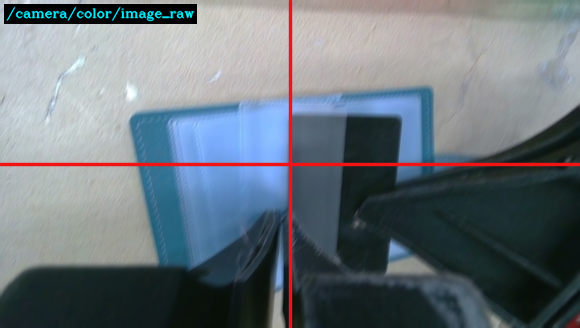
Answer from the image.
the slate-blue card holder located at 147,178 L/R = left
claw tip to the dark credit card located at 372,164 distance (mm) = 60
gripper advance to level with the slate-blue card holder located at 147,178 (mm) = 6
